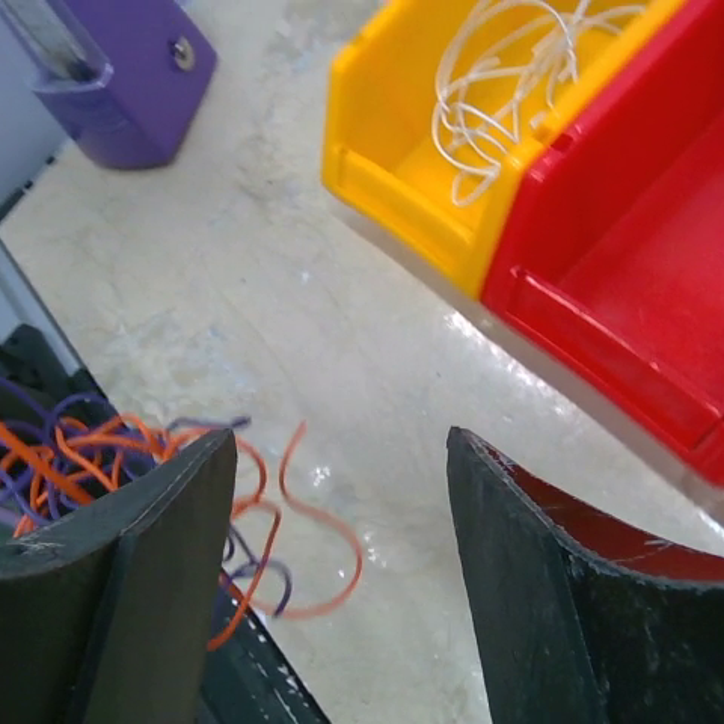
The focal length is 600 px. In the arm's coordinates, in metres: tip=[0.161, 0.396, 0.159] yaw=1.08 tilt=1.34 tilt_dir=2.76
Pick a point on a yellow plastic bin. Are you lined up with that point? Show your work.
Yellow plastic bin: at (397, 64)
Spot straight below the gripper: (472, 531)
Error right in the picture ≈ 0.000 m
Error up in the picture ≈ 0.219 m
Picture right, in the arm's axes = (cos(yaw), sin(yaw)) = (cos(1.08), sin(1.08)) = (0.471, 0.882)
Picture up, in the arm's axes = (-sin(yaw), cos(yaw)) = (-0.882, 0.471)
Move = error right × picture right + error up × picture up = 0.000 × (0.471, 0.882) + 0.219 × (-0.882, 0.471) = (-0.193, 0.103) m
Target = tip + move = (0.161, 0.396) + (-0.193, 0.103) = (-0.032, 0.499) m
Distance to move = √((-0.193)² + 0.103²) = 0.219 m
Lined up (within 0.02 m)? 0.219 ≥ 0.02, so no
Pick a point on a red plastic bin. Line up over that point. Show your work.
Red plastic bin: at (655, 257)
Spot straight below the gripper: (472, 531)
Error right in the picture ≈ 0.097 m
Error up in the picture ≈ 0.114 m
Picture right, in the arm's axes = (cos(yaw), sin(yaw)) = (cos(1.08), sin(1.08)) = (0.471, 0.882)
Picture up, in the arm's axes = (-sin(yaw), cos(yaw)) = (-0.882, 0.471)
Move = error right × picture right + error up × picture up = 0.097 × (0.471, 0.882) + 0.114 × (-0.882, 0.471) = (-0.055, 0.139) m
Target = tip + move = (0.161, 0.396) + (-0.055, 0.139) = (0.106, 0.535) m
Distance to move = √((-0.055)² + 0.139²) = 0.149 m
Lined up before moving (within 0.02 m)? 0.149 ≥ 0.02, so no
